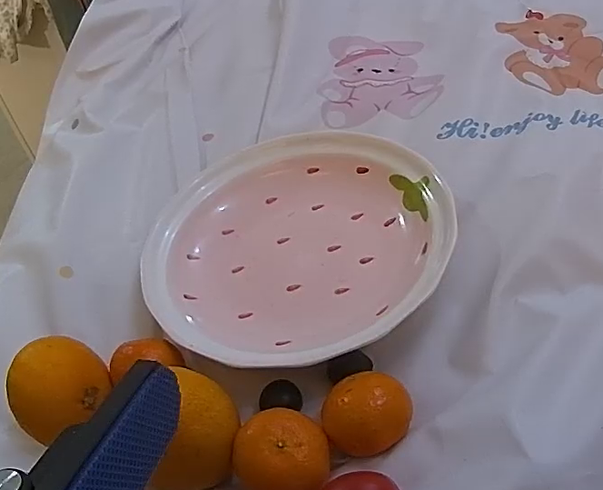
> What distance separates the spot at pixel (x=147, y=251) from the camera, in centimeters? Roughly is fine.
36 centimeters.
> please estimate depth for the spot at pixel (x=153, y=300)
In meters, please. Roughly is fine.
0.32 meters.
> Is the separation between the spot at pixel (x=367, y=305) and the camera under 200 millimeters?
No.
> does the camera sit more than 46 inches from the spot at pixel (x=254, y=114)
No.
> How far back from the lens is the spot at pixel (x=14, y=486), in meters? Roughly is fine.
0.07 meters.
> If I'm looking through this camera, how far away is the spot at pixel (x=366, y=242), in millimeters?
359 millimeters.
